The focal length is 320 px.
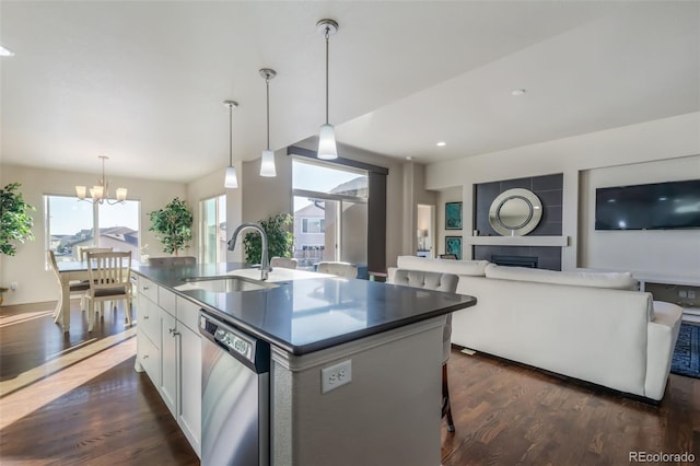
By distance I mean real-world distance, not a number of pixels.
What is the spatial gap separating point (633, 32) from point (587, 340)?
2.48 meters

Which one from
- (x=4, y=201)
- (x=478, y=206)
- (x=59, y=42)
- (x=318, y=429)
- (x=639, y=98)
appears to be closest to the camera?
(x=318, y=429)

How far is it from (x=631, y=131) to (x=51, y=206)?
10.0m

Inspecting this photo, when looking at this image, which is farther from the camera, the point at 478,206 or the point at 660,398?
the point at 478,206

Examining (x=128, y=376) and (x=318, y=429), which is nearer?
(x=318, y=429)

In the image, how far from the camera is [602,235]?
5293 millimetres

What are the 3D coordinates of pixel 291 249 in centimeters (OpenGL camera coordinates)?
(-103, -30, -559)

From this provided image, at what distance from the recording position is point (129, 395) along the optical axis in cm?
242

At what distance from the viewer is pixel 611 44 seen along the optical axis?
2.68 m

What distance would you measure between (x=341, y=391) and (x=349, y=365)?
83 millimetres

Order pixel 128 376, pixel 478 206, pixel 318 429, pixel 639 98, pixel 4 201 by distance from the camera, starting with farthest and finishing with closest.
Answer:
pixel 478 206 > pixel 4 201 > pixel 639 98 > pixel 128 376 > pixel 318 429

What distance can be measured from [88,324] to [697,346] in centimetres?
726

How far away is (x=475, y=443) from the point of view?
1842mm

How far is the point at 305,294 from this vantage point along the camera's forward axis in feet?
5.40

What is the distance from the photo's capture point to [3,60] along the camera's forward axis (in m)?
2.22

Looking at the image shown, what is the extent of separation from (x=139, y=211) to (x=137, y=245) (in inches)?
29.2

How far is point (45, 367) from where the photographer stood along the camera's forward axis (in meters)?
2.90

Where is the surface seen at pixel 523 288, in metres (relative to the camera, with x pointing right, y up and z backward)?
(1.55, -0.49, -2.83)

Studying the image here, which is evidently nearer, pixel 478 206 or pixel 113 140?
pixel 113 140

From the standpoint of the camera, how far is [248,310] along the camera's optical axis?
1.28 m

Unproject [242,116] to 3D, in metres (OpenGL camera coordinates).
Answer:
(-1.12, 1.21, -3.29)

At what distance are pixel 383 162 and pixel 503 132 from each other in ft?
8.27

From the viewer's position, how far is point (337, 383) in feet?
3.37
